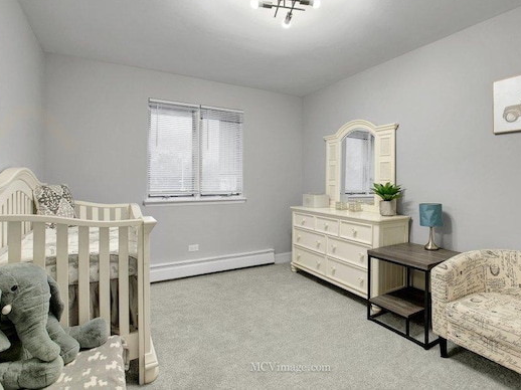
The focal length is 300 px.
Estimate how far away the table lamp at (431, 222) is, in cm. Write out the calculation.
Endpoints: (430, 202), (430, 250)
Actual span ≈ 40.5 cm
Span in the image = 250 − 202 = 48 px
Depth = focal length × actual span / span in the image = 300 × 40.5 / 48 = 253.1 cm
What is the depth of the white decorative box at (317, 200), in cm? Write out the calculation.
Endpoints: (302, 200), (329, 201)
Actual span ≈ 35.2 cm
Span in the image = √((329 − 302)² + (201 − 200)²) = 27 px
Depth = focal length × actual span / span in the image = 300 × 35.2 / 27 = 391.1 cm
